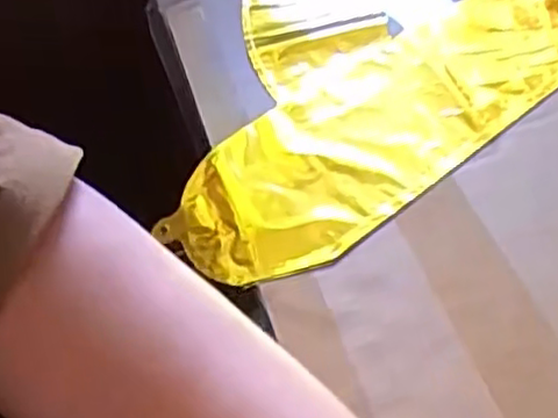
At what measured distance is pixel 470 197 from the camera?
0.39m

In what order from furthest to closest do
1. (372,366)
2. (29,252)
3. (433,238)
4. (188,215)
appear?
(188,215), (433,238), (372,366), (29,252)

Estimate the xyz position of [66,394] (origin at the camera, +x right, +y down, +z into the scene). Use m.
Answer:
(-0.068, 0.061, 0.258)

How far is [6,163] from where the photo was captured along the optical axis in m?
0.26

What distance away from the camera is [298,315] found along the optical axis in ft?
1.19

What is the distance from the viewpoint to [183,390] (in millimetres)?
245

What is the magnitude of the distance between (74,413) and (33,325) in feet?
0.11

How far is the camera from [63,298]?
0.824 feet

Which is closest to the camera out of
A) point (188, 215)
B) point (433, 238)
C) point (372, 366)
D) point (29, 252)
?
point (29, 252)

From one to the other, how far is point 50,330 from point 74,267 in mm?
22

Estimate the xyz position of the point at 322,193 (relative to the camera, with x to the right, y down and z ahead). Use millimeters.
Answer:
(25, -9, 410)

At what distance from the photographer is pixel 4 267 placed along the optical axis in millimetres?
246

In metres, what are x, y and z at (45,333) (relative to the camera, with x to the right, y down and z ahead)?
(-0.074, 0.040, 0.253)

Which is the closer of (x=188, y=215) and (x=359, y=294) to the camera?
(x=359, y=294)

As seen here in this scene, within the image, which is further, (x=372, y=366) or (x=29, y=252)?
(x=372, y=366)

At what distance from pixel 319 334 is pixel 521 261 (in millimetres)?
107

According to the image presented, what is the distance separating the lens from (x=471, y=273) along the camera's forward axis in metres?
0.36

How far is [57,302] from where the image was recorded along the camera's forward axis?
0.824 ft

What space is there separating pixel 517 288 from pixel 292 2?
278mm

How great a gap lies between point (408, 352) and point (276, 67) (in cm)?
21.7

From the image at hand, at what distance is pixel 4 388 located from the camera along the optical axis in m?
0.26

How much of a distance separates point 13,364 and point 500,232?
0.768 feet

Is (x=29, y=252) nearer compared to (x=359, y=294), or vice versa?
(x=29, y=252)
